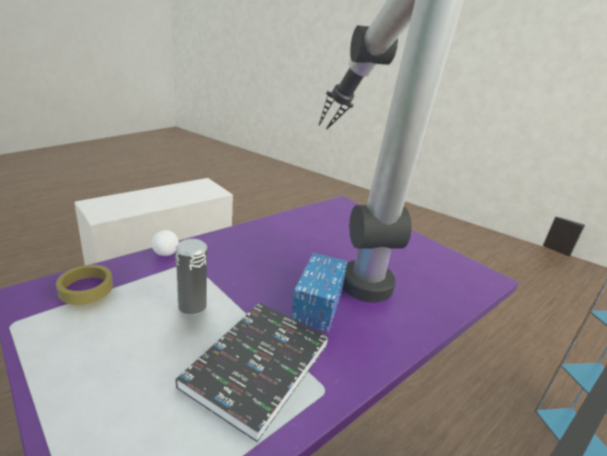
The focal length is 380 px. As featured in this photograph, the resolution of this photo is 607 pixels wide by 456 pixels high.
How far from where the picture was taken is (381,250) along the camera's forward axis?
0.763 m

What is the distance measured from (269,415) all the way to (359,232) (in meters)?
0.365

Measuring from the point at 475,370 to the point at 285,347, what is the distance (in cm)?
135.9

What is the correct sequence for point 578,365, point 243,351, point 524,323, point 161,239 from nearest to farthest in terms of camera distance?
point 243,351
point 161,239
point 578,365
point 524,323

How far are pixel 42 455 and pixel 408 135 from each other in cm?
67.3

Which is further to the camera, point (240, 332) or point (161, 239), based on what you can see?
point (161, 239)

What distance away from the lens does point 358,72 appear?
1.004 metres

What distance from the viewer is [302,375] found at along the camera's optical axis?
0.601 m

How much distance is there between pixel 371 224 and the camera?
28.64 inches

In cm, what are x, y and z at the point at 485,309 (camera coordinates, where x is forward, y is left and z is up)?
(82.6, -37.6, -16.7)

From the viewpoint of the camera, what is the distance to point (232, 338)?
0.635m

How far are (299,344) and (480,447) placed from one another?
110.9cm

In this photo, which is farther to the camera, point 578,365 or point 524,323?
point 524,323

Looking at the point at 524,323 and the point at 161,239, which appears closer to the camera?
the point at 161,239

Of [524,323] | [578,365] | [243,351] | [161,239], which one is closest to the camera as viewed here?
[243,351]

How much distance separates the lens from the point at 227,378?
0.565 meters

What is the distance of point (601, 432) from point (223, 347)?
160.6 cm

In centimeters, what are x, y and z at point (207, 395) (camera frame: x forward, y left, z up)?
(53.6, 13.4, -23.1)

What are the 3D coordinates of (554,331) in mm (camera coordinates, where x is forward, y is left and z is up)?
(1987, -1236, -507)

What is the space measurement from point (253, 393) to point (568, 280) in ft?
8.308

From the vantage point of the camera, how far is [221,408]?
0.521 m

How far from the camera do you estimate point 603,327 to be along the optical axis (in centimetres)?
206.1

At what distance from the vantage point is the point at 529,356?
180.3cm
